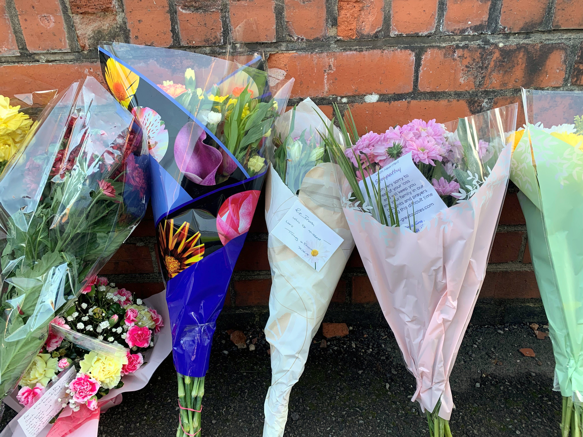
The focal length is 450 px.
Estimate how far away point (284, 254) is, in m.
0.592
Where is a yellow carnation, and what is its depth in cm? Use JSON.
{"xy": [102, 369], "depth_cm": 61.5}
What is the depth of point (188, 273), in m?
0.568
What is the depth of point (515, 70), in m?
0.692
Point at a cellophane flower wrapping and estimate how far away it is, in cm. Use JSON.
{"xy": [439, 255], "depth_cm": 50.6}
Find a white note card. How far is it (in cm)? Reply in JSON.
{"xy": [405, 193], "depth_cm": 52.8}
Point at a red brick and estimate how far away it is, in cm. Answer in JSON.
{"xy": [347, 72], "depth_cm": 69.8}
